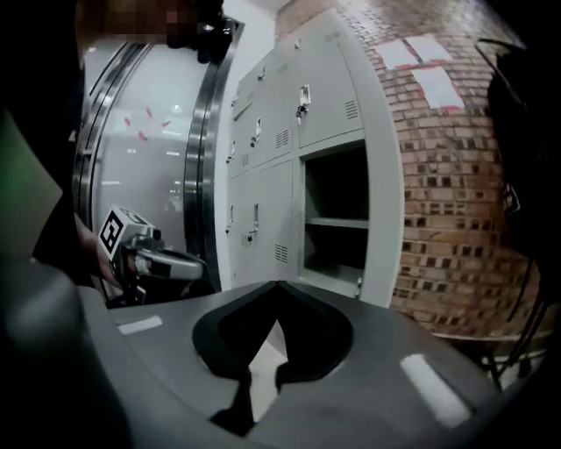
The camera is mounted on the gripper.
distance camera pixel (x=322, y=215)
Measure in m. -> approx. 0.508 metres
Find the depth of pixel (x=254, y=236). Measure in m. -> approx. 0.631 metres
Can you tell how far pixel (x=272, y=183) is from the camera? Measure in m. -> approx. 0.517 metres
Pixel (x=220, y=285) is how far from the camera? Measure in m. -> approx. 0.863 metres
